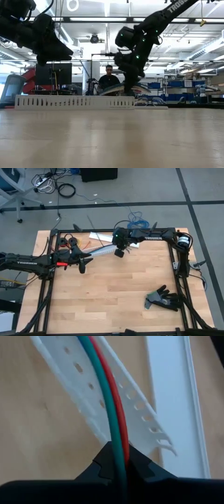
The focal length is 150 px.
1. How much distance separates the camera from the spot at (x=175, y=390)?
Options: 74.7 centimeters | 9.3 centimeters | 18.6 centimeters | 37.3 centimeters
18.6 centimeters
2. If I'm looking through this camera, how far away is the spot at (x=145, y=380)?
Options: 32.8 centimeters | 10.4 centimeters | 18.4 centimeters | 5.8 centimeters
18.4 centimeters
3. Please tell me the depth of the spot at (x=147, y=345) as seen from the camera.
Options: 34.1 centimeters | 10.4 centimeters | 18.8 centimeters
18.8 centimeters
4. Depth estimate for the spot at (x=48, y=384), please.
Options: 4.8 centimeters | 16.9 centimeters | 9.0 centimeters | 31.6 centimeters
16.9 centimeters
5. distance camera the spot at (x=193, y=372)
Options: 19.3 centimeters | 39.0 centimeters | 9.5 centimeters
19.3 centimeters
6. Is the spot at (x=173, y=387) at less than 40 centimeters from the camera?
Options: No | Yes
Yes
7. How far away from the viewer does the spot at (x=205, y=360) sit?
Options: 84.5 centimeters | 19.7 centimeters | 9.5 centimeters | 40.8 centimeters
19.7 centimeters
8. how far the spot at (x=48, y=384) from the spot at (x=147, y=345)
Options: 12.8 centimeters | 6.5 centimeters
12.8 centimeters
